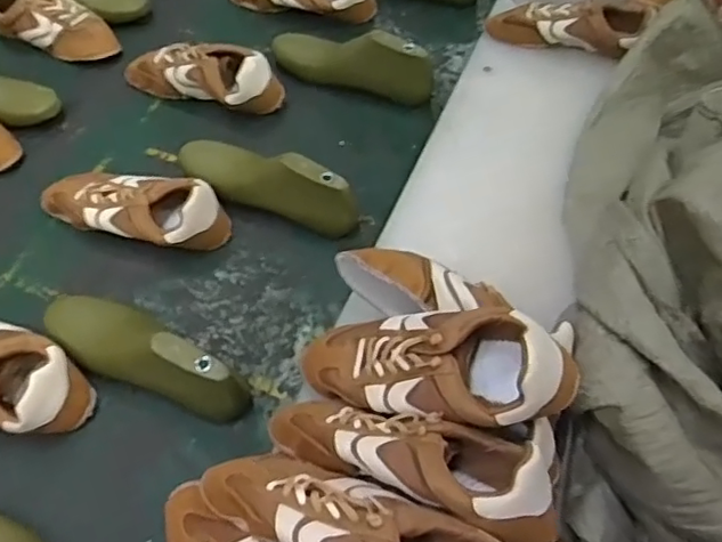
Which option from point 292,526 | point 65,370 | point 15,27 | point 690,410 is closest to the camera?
point 292,526

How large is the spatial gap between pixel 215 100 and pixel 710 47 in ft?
2.304

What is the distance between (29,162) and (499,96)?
2.191ft

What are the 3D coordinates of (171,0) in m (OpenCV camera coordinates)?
(-0.340, -0.484, 1.163)

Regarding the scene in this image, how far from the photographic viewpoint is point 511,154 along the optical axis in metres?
0.835

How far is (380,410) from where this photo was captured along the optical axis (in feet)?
1.926

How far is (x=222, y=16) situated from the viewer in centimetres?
113.1

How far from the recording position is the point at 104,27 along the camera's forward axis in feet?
3.438

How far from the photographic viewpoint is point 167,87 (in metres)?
0.990

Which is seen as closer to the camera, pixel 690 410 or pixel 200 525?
pixel 200 525

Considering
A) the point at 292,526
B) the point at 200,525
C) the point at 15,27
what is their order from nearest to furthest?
the point at 292,526
the point at 200,525
the point at 15,27

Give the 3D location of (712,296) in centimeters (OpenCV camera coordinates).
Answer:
(31.5, 2.2, 62.5)

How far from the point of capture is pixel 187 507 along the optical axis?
54.1cm

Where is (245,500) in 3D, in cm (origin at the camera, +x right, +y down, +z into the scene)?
(-8.5, 16.8, 48.4)

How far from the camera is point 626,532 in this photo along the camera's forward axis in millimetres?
678

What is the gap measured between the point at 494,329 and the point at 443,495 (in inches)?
6.65

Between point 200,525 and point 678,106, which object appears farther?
point 678,106

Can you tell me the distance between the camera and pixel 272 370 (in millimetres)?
747

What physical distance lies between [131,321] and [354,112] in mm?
454

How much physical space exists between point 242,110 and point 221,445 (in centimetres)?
51.1

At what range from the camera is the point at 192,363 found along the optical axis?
65.3cm

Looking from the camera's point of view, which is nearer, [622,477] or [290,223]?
[622,477]

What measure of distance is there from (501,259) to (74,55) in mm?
753
